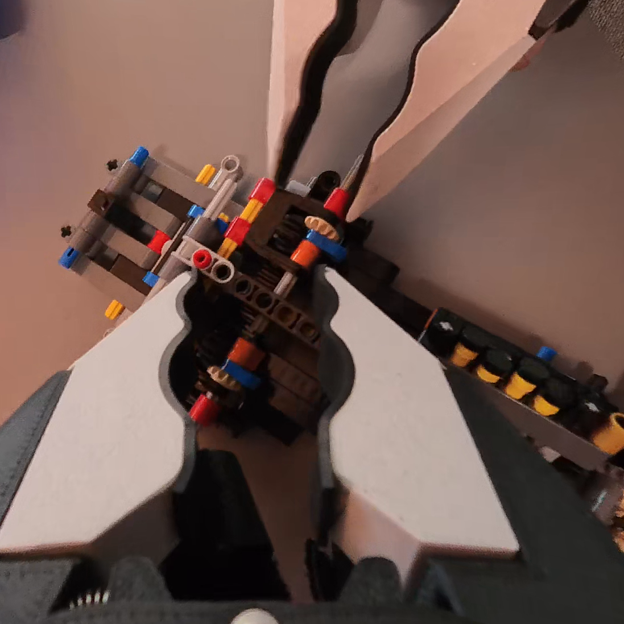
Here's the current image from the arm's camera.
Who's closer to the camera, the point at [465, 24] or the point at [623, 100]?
The nearer one is the point at [465, 24].
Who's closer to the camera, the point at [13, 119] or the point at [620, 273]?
The nearer one is the point at [620, 273].
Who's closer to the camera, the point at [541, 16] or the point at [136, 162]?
The nearer one is the point at [541, 16].
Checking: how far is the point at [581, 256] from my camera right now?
Depth: 17.2 centimeters.
